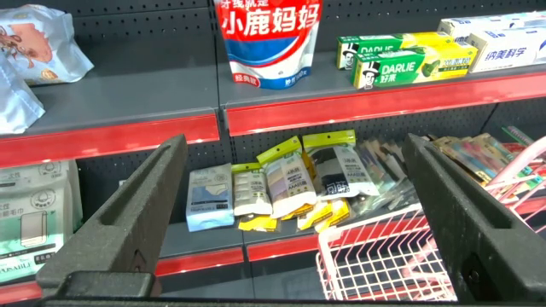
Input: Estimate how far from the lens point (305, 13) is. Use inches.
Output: 15.0 inches.
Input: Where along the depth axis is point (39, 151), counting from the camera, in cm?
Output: 38.0 centimeters.
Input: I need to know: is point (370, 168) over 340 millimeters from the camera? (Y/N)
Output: Y.
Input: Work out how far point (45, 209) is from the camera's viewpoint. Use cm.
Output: 67.3 centimeters.
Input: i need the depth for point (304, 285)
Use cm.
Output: 100.1 centimeters.
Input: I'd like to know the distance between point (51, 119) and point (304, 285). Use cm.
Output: 89.8 centimeters.
